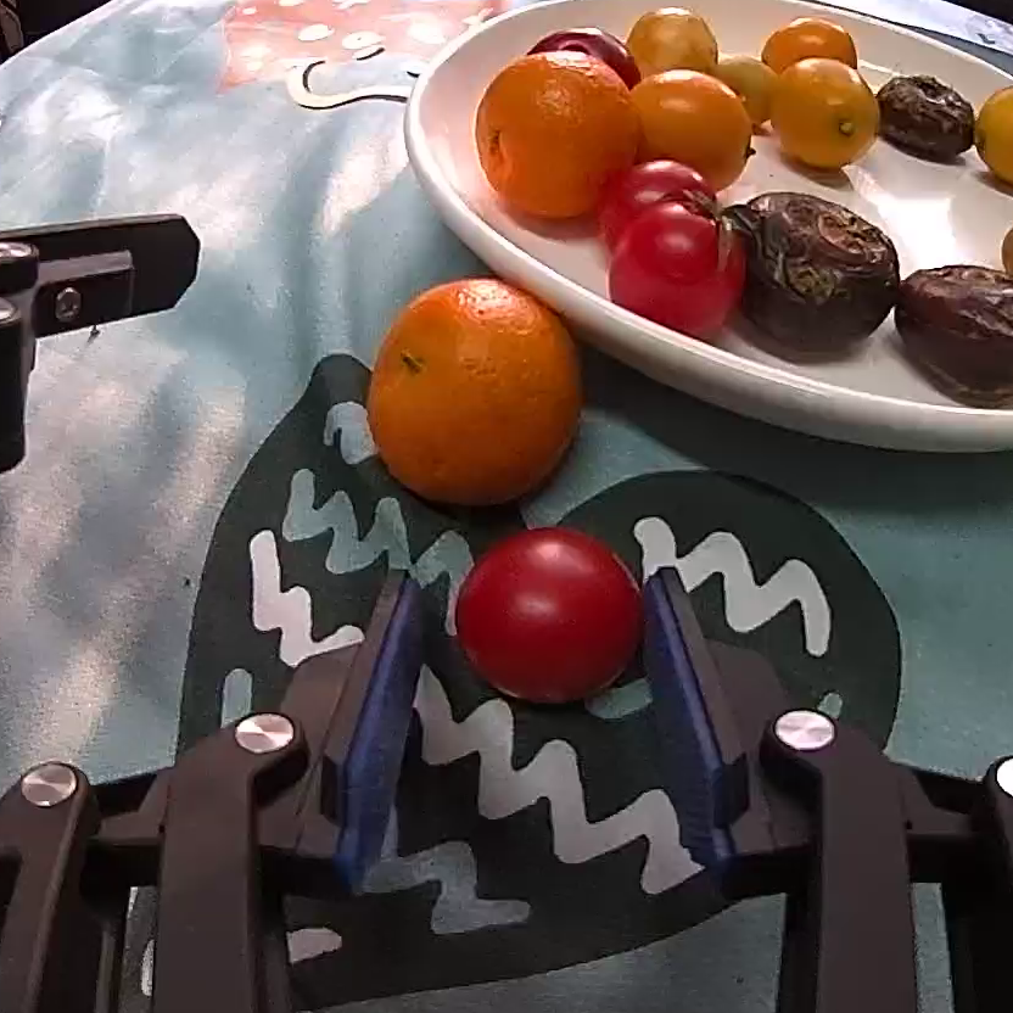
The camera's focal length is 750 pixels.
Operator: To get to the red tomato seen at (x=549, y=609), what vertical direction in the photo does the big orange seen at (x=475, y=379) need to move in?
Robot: Down
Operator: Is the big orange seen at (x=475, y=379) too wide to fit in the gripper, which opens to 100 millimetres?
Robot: Nope
